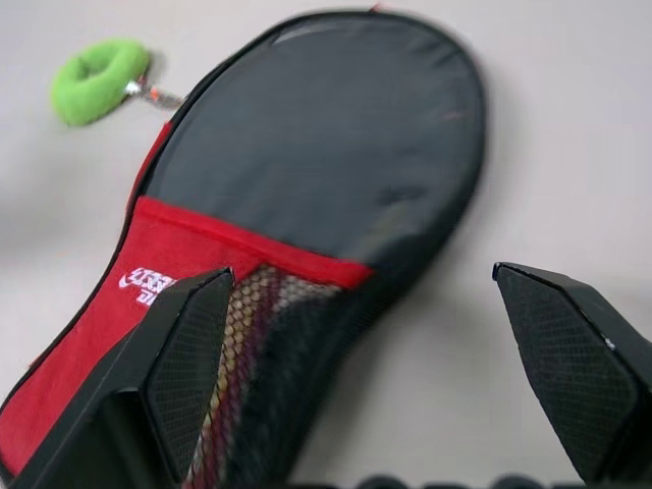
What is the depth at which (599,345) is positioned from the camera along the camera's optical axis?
0.215ft

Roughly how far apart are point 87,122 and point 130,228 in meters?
0.127

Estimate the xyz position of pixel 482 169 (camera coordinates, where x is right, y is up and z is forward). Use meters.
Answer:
(0.074, 0.035, 0.184)

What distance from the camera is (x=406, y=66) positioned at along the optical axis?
0.717 feet

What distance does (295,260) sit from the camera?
171 mm

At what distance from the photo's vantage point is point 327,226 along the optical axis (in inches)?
7.24

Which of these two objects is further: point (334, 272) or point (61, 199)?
point (61, 199)

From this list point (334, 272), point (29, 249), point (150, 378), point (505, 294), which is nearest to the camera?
point (150, 378)

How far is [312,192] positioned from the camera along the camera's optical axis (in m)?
0.195

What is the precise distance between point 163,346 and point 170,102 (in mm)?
239

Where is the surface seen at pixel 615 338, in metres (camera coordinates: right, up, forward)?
(0.048, -0.015, 0.065)

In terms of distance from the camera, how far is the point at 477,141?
7.40 inches

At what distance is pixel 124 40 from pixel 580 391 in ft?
1.112

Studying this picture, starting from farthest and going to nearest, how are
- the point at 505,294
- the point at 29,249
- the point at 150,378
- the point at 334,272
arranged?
the point at 29,249 > the point at 334,272 > the point at 505,294 > the point at 150,378

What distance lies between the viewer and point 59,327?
0.645 ft

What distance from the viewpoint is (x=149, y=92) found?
27.3cm

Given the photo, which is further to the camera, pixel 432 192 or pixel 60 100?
pixel 60 100

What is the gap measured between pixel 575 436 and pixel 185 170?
0.204 m

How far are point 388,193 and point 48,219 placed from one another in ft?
0.656

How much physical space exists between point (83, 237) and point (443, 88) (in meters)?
0.212

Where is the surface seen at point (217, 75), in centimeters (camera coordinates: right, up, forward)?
(-6.5, 10.6, 25.1)

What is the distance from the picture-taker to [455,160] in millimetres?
185

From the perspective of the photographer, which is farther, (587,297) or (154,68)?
(154,68)
